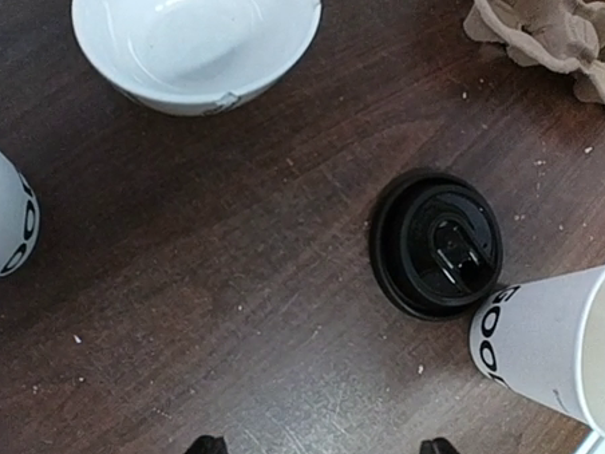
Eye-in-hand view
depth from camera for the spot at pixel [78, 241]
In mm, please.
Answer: 219 mm
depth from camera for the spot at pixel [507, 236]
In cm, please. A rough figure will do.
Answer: 28 cm
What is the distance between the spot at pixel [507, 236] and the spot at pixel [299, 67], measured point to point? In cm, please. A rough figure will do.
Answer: 17 cm
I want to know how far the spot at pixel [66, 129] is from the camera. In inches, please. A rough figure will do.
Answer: 9 in
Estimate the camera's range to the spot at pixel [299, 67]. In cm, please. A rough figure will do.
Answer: 26 cm
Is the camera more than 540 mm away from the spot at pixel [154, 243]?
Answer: no
